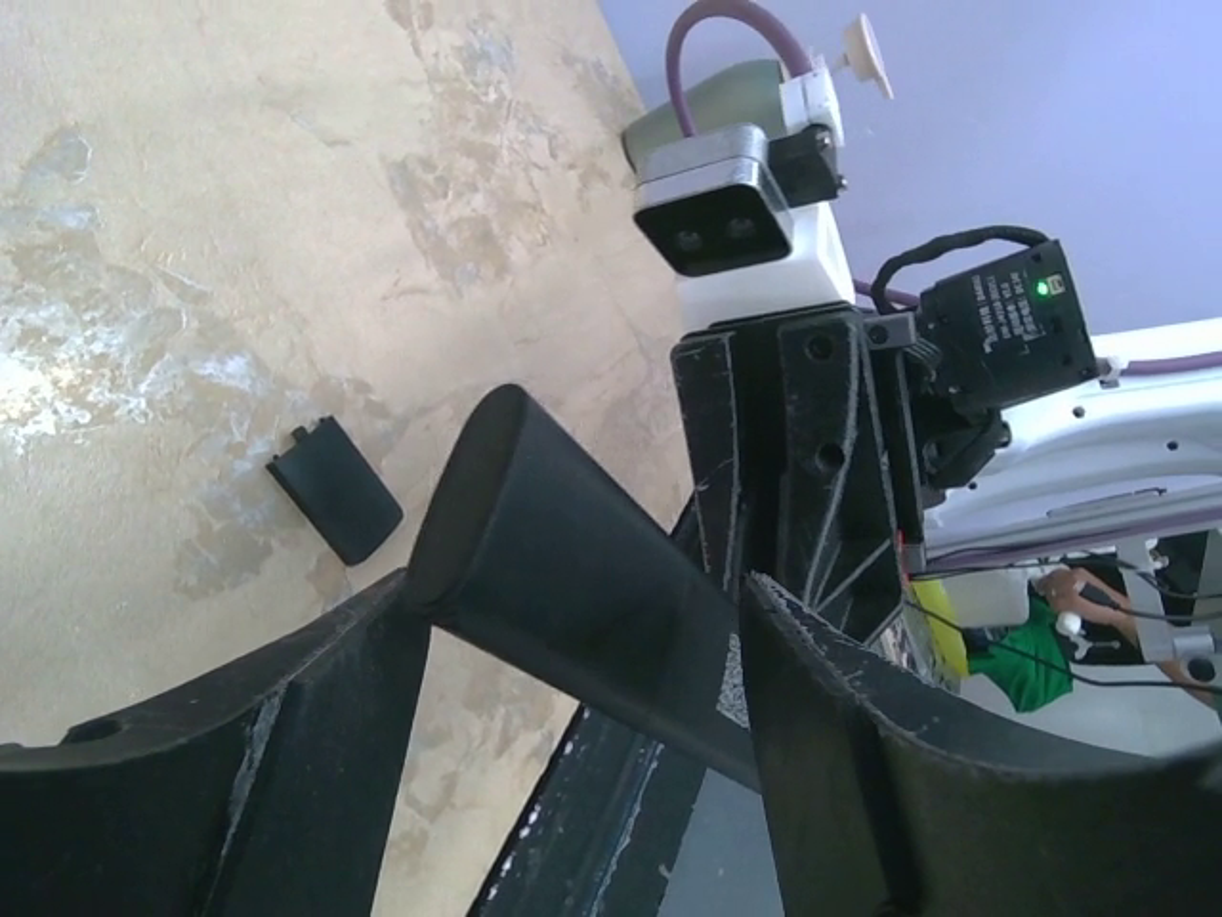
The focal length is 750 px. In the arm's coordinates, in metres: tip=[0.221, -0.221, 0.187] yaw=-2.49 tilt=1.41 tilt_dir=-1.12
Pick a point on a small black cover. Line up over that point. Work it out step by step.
Small black cover: pixel (325, 472)
Going straight down, the gripper lands at: (582, 587)
Gap right in the picture ≈ 0.035 m (measured in the arm's xy plane; from this camera angle, the point appears left of the landing spot)
Gap up in the picture ≈ 0.093 m
Picture right, in the arm's axes = (cos(yaw), sin(yaw)) = (cos(-2.49), sin(-2.49)) = (-0.795, -0.606)
Picture up, in the arm's axes = (-sin(yaw), cos(yaw)) = (0.606, -0.795)
Move = gap right × picture right + gap up × picture up = 0.035 × (-0.795, -0.606) + 0.093 × (0.606, -0.795) = (0.029, -0.095) m
Goal = tip + move = (0.221, -0.221) + (0.029, -0.095) = (0.250, -0.316) m
Length of the move = √(0.029² + (-0.095)²) = 0.099 m
Lined up before the move (within 0.02 m)? 0.099 ≥ 0.02, so no
